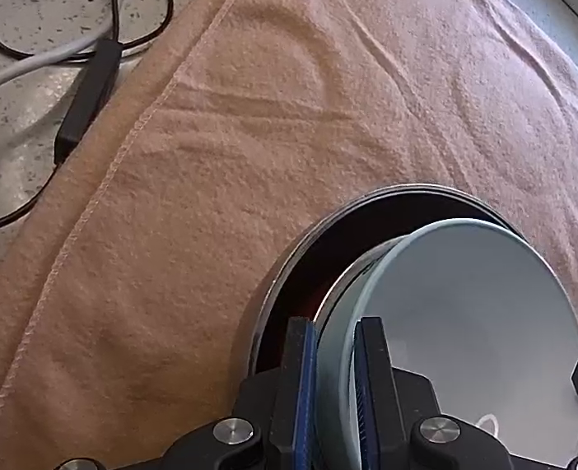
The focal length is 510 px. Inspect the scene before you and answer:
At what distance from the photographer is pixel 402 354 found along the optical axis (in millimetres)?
164

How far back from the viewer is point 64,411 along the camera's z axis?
0.17 meters

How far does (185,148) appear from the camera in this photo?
8.59 inches

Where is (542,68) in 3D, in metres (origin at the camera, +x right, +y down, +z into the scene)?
(0.199, -0.130, 0.349)

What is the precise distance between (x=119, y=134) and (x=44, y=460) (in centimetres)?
13.6

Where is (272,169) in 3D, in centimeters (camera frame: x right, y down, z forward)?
(-0.8, -3.0, 23.5)

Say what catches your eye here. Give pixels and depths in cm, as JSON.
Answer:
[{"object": "pale blue bowl", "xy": [467, 313], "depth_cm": 17.2}, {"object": "peach towel", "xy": [304, 67], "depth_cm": 25.3}]

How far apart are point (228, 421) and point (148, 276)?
0.12 meters

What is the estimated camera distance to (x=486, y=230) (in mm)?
159

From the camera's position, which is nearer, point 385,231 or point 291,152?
point 385,231

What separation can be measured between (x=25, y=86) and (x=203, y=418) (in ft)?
0.59

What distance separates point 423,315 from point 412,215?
0.04 meters

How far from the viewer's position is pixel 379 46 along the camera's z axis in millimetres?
276

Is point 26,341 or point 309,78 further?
point 309,78

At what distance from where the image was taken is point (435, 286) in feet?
0.54

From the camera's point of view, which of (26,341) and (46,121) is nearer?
(26,341)

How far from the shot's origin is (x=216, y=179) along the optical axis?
0.730 feet

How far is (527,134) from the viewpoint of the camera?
31.6cm
